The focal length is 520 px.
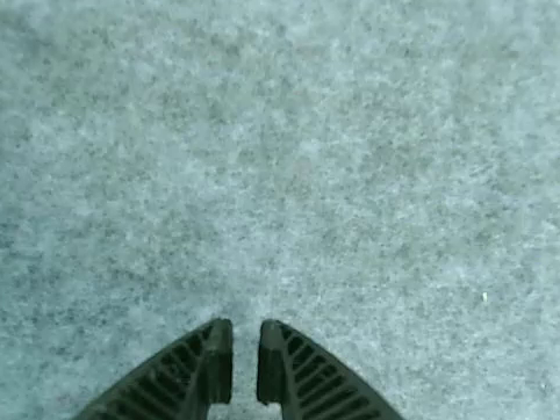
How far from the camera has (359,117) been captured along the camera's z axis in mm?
144

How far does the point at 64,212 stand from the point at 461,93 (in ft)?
0.365

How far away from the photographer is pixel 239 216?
0.138m

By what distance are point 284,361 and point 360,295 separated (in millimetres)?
39

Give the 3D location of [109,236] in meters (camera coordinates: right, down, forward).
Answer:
(-0.044, 0.007, 0.135)

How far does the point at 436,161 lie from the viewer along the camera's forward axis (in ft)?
0.471

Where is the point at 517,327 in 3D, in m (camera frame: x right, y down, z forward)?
(0.062, 0.031, 0.137)

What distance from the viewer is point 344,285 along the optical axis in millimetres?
137

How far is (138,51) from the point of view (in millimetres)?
143

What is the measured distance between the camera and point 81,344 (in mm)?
129

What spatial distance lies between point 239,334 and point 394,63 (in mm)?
85

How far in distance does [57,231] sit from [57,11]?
0.197ft

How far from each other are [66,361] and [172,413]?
0.052m

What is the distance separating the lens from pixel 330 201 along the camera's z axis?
0.460 feet

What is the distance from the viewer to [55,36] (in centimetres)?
14.3

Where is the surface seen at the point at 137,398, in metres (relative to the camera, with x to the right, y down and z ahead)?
(-0.026, 0.034, 0.093)

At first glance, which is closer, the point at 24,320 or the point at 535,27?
the point at 24,320

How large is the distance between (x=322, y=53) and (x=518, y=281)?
8.1cm

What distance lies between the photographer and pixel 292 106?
14.3cm
